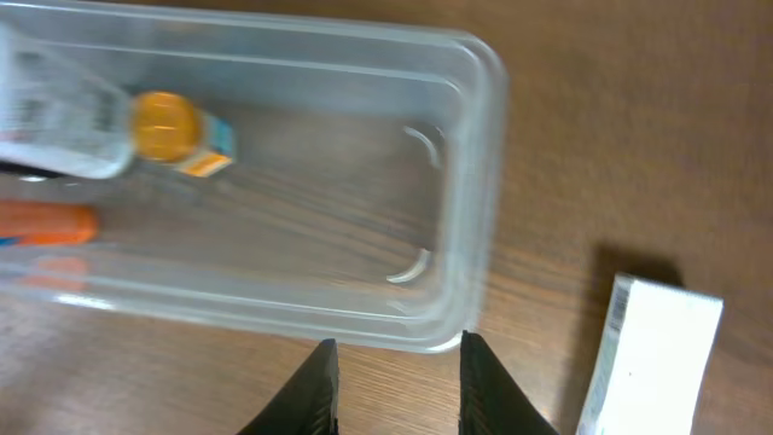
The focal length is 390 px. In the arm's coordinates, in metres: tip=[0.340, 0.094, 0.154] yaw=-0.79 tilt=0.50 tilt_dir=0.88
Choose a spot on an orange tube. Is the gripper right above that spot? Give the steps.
Orange tube: pixel (36, 222)
Going straight down, the gripper lands at: (397, 286)
Error right in the picture ~ -0.213 m
Error up in the picture ~ 0.038 m
Picture right, in the arm's axes = (cos(yaw), sin(yaw)) = (cos(-0.79), sin(-0.79)) = (0.704, -0.710)
Picture up, in the arm's axes = (-sin(yaw), cos(yaw)) = (0.710, 0.704)
Move = error right * picture right + error up * picture up = -0.213 * (0.704, -0.710) + 0.038 * (0.710, 0.704) = (-0.123, 0.178) m
Goal = tip + move = (0.340, 0.094) + (-0.123, 0.178) = (0.217, 0.272) m
Distance to move = sqrt((-0.123)**2 + 0.178**2) = 0.216 m
Lined up (within 0.02 m)? 0.216 >= 0.02, so no
